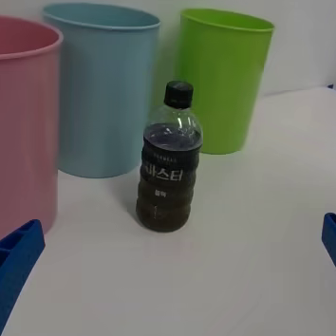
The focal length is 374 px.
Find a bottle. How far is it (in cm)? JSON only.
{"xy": [169, 160], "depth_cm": 41.2}
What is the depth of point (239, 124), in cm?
65.5
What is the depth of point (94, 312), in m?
0.34
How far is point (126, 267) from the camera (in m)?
0.40
